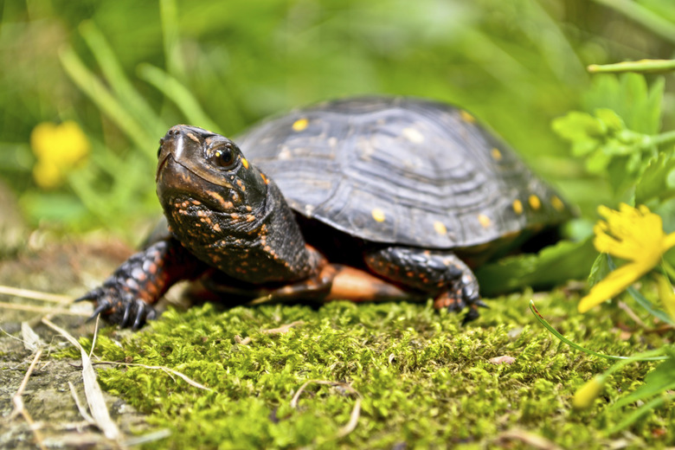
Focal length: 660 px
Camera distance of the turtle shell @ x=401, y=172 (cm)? 18.3 centimeters
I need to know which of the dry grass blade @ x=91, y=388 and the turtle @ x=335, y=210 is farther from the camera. the turtle
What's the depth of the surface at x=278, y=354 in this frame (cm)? 13.7 centimeters
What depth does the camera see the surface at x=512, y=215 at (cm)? 19.2 centimeters
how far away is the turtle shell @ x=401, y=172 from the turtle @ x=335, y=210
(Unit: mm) 26 millimeters
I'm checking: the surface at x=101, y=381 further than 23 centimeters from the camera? no
